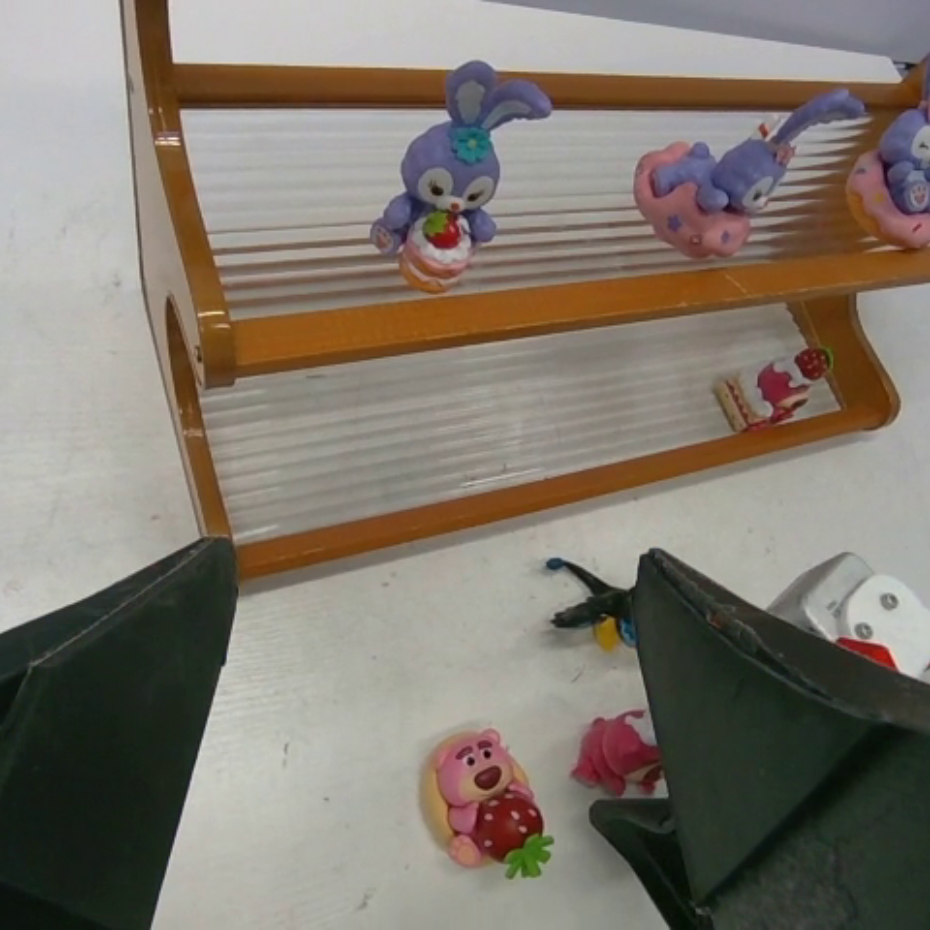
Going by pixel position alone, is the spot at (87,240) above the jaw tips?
yes
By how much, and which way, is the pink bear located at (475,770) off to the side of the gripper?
1.3 centimetres to the right
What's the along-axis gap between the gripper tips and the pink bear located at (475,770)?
3.7 centimetres
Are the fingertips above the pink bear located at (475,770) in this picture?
yes
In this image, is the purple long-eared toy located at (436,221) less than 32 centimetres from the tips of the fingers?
yes
